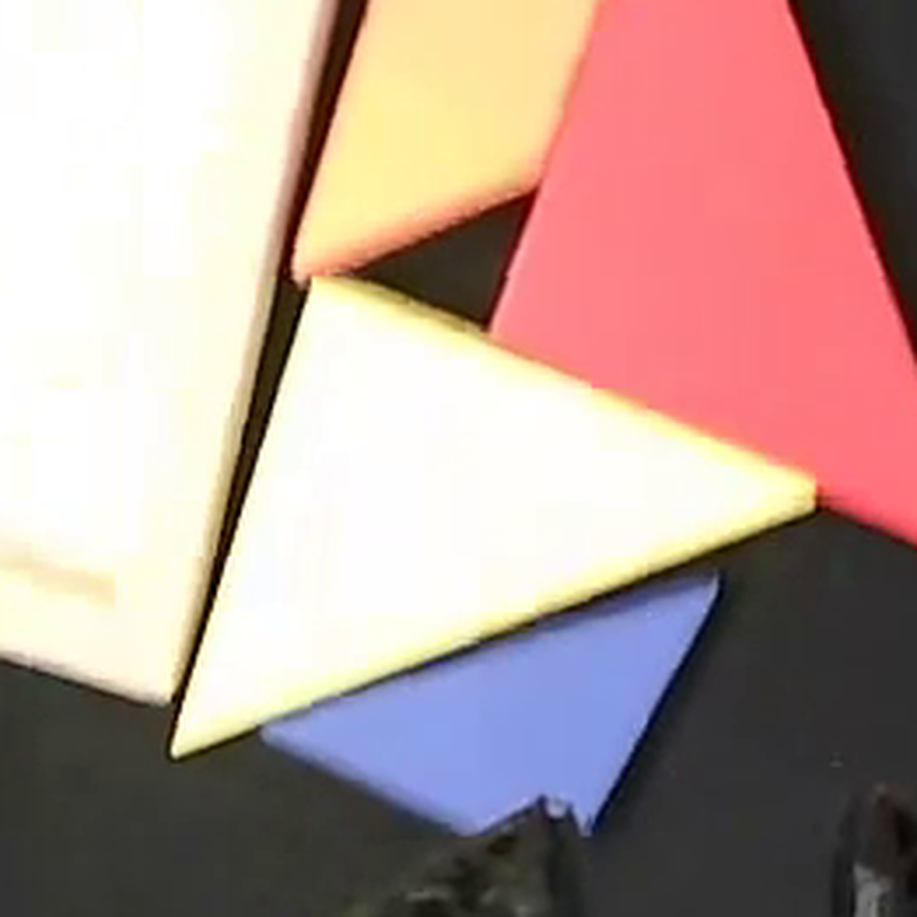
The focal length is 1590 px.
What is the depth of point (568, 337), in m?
0.206
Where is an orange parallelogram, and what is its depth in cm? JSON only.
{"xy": [481, 40], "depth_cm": 19.4}
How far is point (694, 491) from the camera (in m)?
0.212
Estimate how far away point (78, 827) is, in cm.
23.2
